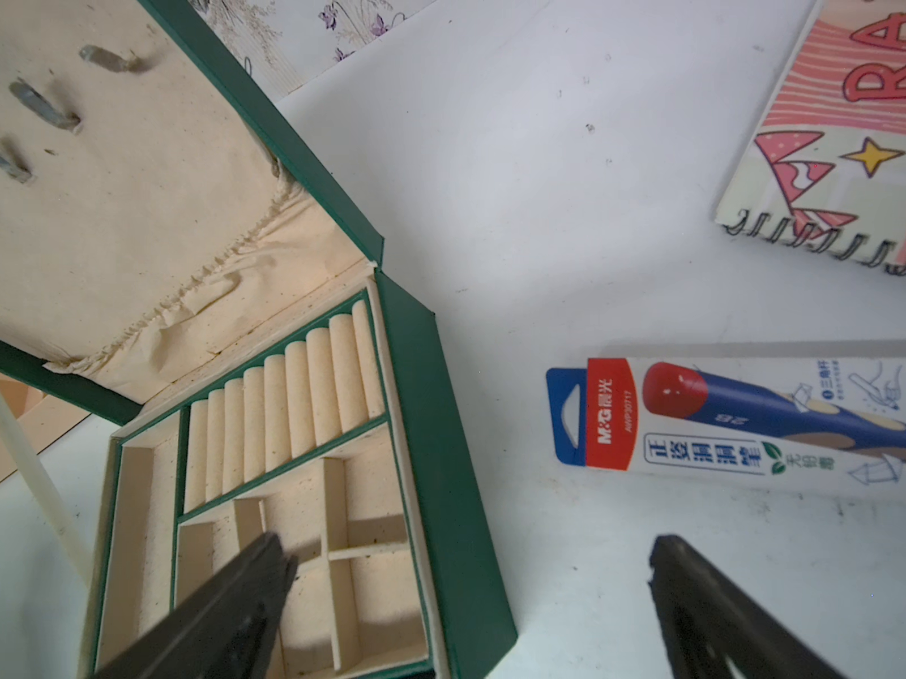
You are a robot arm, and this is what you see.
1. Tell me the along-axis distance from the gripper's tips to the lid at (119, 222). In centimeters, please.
13.5
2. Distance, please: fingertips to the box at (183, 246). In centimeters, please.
21.1
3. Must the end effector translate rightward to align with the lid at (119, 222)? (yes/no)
No
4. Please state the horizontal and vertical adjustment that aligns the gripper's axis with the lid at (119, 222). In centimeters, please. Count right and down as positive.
[-17.7, -5.0]
